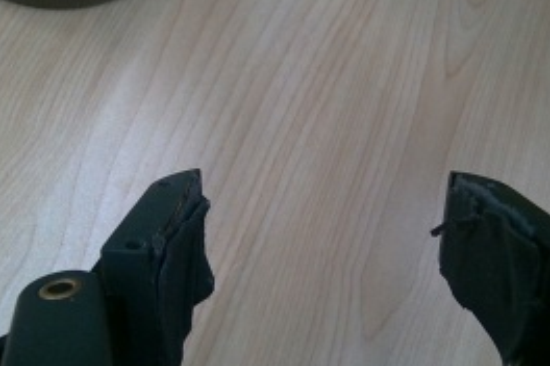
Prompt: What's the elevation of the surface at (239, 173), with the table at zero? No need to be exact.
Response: It's 0 in up.

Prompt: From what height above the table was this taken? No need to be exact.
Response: It's 7 in up.

